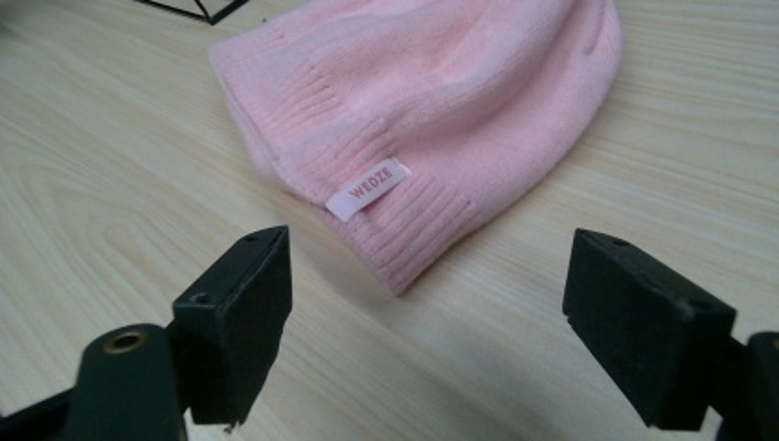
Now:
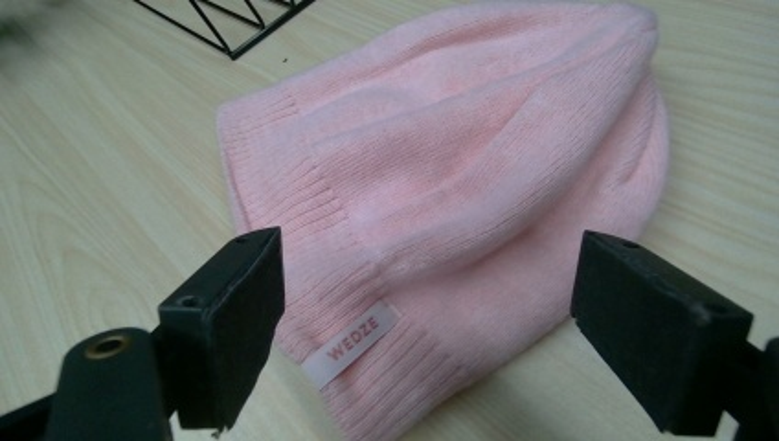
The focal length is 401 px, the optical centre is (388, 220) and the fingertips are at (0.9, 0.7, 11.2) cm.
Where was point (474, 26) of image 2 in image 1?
out of view
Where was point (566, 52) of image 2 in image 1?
out of view
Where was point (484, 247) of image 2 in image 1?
[478, 102]
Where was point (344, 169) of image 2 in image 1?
[342, 67]
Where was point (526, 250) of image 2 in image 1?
[513, 118]
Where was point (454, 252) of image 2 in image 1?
[453, 105]
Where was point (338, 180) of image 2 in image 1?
[337, 79]
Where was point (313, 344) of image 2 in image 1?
[334, 190]
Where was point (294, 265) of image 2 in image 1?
[305, 142]
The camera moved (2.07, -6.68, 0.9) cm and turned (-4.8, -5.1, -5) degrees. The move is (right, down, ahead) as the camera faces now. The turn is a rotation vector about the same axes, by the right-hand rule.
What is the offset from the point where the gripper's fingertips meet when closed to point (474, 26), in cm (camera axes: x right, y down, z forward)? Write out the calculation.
Match in image 1: out of view, so can't triangulate
Depth by eye ≈ 20.4 cm
Right of the camera = (x − centre x) × depth ÷ focal length = (474 − 388) × 20.4 ÷ 401 = 4.4 cm
Down from the camera = (y − centre y) × depth ÷ focal length = (26 − 220) × 20.4 ÷ 401 = -9.9 cm
From the fingertips = (right, down, depth) − fingertips = (4.4, -9.9, 20.4) − (0.9, 0.7, 11.2) = (3.5, -10.6, 9.2) cm
Between the fingers? no
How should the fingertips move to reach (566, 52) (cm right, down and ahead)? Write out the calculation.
Match in image 1: out of view, so can't triangulate
Depth by eye ≈ 17.6 cm
Right of the camera = (x − centre x) × depth ÷ focal length = (566 − 388) × 17.6 ÷ 401 = 7.8 cm
Down from the camera = (y − centre y) × depth ÷ focal length = (52 − 220) × 17.6 ÷ 401 = -7.4 cm
From the fingertips = (right, down, depth) − fingertips = (7.8, -7.4, 17.6) − (0.9, 0.7, 11.2) = (6.9, -8.1, 6.4) cm
Between the fingers? no
